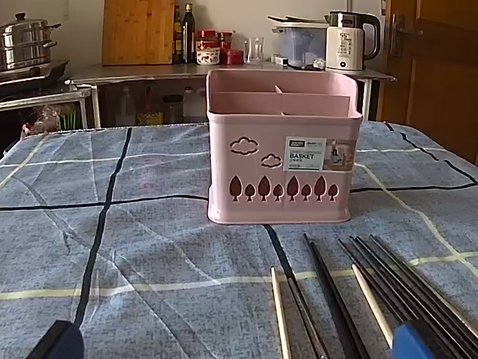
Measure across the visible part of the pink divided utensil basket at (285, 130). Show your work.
Physical span ≈ 13.7 cm
Edges: (210, 146), (355, 146)
Apparent span = 355 - 210 = 145 px
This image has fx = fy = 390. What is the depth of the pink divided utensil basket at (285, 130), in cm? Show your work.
Depth = focal length * physical span / apparent span = 390 * 13.7 / 145 = 36.8 cm
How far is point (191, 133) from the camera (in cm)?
64.4
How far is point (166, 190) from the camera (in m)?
0.444
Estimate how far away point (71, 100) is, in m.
1.191
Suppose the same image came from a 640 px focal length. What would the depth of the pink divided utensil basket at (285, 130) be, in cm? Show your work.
Depth = focal length * physical span / apparent span = 640 * 13.7 / 145 = 60.5 cm
